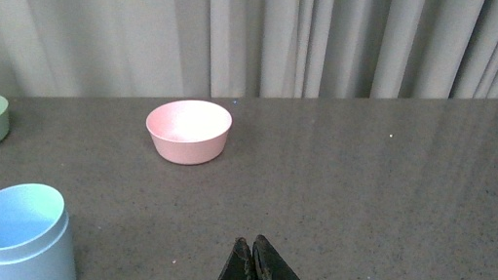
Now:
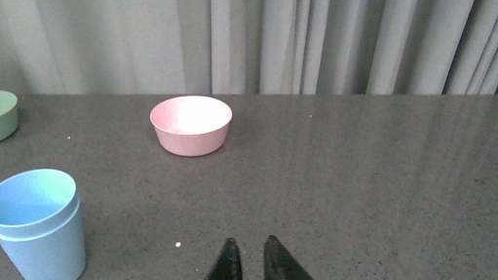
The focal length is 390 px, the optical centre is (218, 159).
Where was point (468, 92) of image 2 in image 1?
[476, 96]
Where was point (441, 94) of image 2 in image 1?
[448, 97]
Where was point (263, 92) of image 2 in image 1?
[264, 95]
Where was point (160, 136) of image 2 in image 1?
[156, 143]
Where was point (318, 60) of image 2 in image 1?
[321, 63]
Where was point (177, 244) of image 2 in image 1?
[174, 261]
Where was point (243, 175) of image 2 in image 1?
[243, 184]
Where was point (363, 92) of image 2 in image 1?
[367, 95]
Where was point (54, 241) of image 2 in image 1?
[40, 263]
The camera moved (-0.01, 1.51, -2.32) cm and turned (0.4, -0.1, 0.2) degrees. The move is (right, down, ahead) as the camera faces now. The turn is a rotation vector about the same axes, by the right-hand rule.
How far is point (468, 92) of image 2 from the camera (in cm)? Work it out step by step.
In image 1: (476, 96)
Lens distortion: small
With the camera's turn undone = (476, 96) rotated by (-0.4, 0.1, -0.2) degrees = (476, 98)
Disparity in x = 476 - 468 = 8 px, too small to triangulate
Estimated depth ≈ 74.0 cm
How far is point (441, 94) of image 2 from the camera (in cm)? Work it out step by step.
In image 1: (448, 97)
Lens distortion: small
With the camera's turn undone = (448, 97) rotated by (-0.4, 0.1, -0.2) degrees = (448, 99)
Disparity in x = 448 - 441 = 7 px, too small to triangulate
Estimated depth ≈ 75.3 cm
